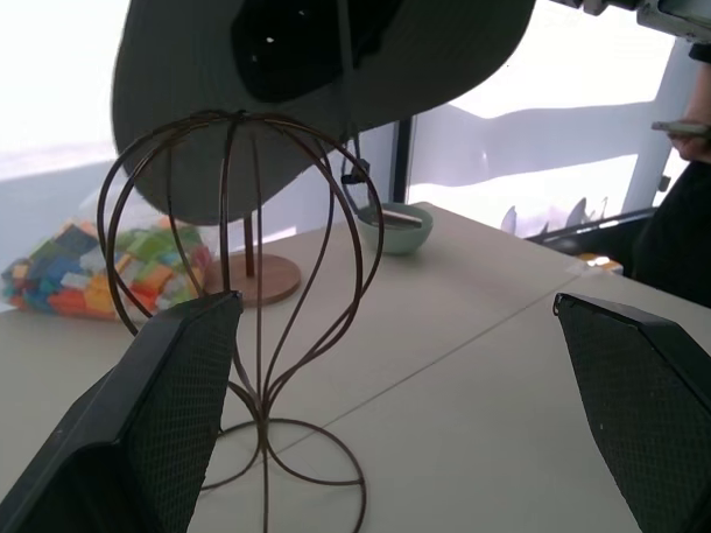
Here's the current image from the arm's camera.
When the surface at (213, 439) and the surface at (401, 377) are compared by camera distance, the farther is the surface at (401, 377).
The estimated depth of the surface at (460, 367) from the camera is 47 centimetres.
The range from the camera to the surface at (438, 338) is 52 centimetres.
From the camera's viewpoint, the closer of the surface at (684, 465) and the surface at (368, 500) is the surface at (684, 465).
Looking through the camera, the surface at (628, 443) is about 8 centimetres away.
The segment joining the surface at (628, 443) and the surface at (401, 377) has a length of 39 centimetres.
